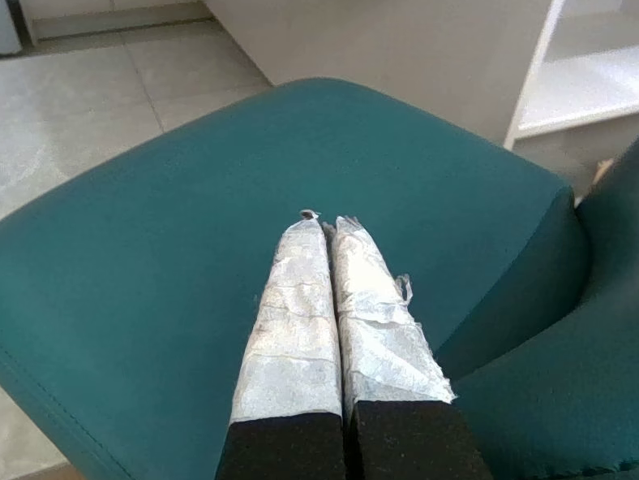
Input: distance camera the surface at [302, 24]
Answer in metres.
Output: Approximately 1.337 metres.
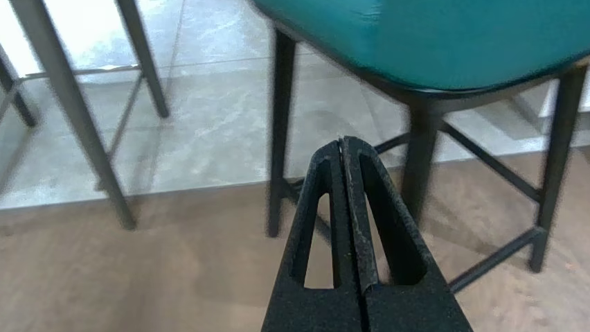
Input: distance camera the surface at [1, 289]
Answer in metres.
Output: Approximately 0.892 metres.
